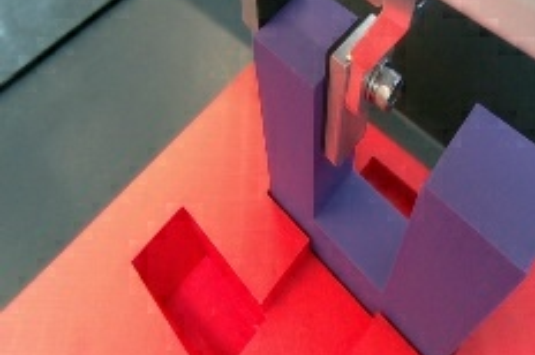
What is the maximum extent of the purple block at (487, 210) in cm? Leave out the unit.
7.7
